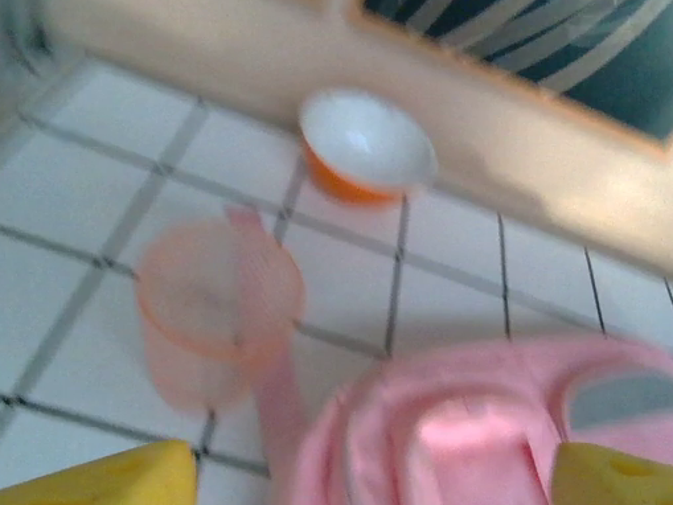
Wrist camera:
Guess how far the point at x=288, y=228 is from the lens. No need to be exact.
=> 414 mm
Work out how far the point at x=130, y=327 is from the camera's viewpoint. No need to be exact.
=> 321 mm
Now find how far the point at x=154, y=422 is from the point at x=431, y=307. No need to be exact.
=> 218 mm
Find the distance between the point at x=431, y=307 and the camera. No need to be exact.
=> 408 mm
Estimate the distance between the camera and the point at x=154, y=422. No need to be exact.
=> 289 mm
